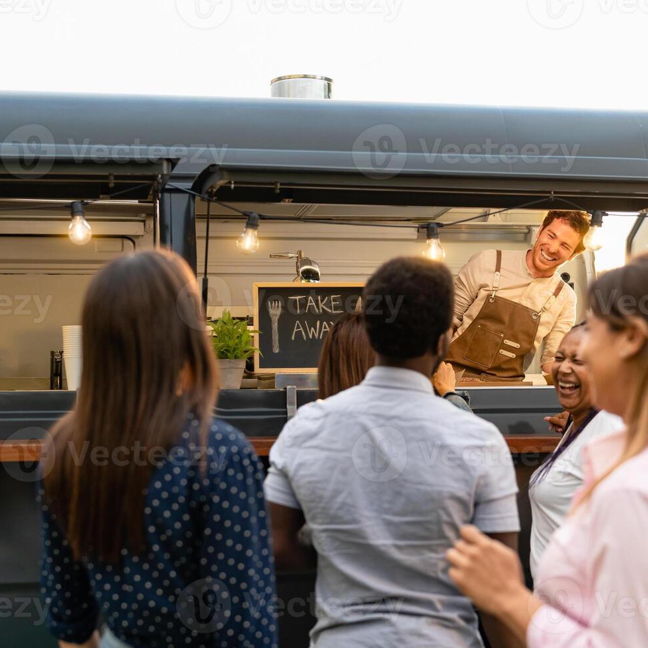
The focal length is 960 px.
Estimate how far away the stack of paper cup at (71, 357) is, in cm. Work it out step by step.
Edge pixels: (71, 325), (73, 390)
Real size ≈ 34.0 cm
Size in pixels = √((73 − 71)² + (390 − 325)²) = 65 px
Depth = focal length × real size / size in pixels = 960 × 34.0 / 65 = 502.2 cm
